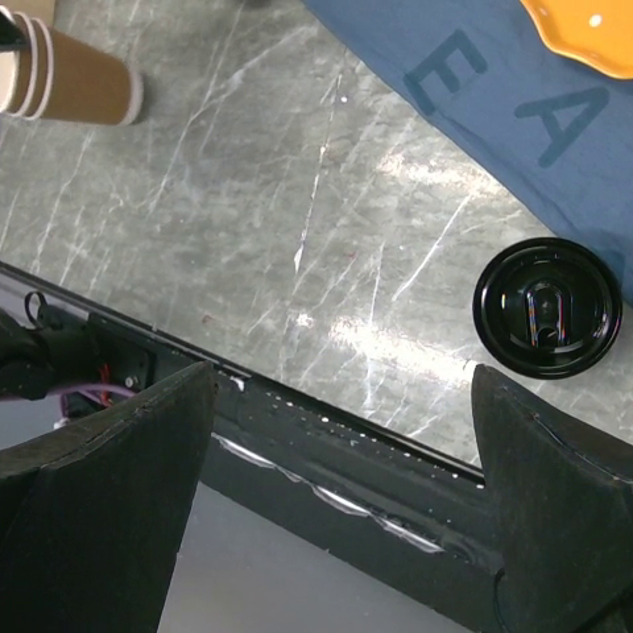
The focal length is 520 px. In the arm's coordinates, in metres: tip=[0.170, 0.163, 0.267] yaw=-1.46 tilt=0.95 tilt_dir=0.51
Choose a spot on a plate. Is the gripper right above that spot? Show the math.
Plate: at (627, 38)
Spot straight below the gripper: (516, 331)
Offset right in the picture: about 0.064 m
Offset up in the picture: about 0.188 m
Picture right, in the arm's axes = (cos(yaw), sin(yaw)) = (cos(-1.46), sin(-1.46)) = (0.111, -0.994)
Picture up, in the arm's axes = (-sin(yaw), cos(yaw)) = (0.994, 0.111)
Move = offset right * picture right + offset up * picture up = 0.064 * (0.111, -0.994) + 0.188 * (0.994, 0.111) = (0.194, -0.043) m
New position = tip + move = (0.170, 0.163) + (0.194, -0.043) = (0.364, 0.120) m
Length of the move = sqrt(0.194^2 + (-0.043)^2) = 0.199 m
Lined up (within 0.02 m)? 0.199 >= 0.02, so no
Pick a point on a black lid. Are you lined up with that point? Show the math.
Black lid: at (547, 302)
Spot straight below the gripper: (516, 331)
Offset right in the picture: about 0.019 m
Offset up in the picture: about 0.019 m
Picture right, in the arm's axes = (cos(yaw), sin(yaw)) = (cos(-1.46), sin(-1.46)) = (0.111, -0.994)
Picture up, in the arm's axes = (-sin(yaw), cos(yaw)) = (0.994, 0.111)
Move = offset right * picture right + offset up * picture up = 0.019 * (0.111, -0.994) + 0.019 * (0.994, 0.111) = (0.021, -0.017) m
New position = tip + move = (0.170, 0.163) + (0.021, -0.017) = (0.191, 0.146) m
Length of the move = sqrt(0.021^2 + (-0.017)^2) = 0.027 m
Lined up (within 0.02 m)? 0.027 >= 0.02, so no
